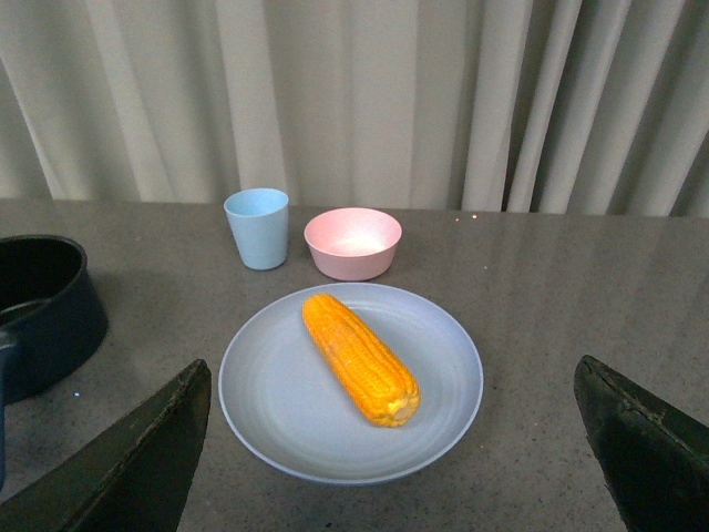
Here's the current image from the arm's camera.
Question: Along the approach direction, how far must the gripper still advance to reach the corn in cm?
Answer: 17.6 cm

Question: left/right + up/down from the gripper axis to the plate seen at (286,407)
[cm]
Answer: left by 6.7 cm, then down by 21.8 cm

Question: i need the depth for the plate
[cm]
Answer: 37.5 cm

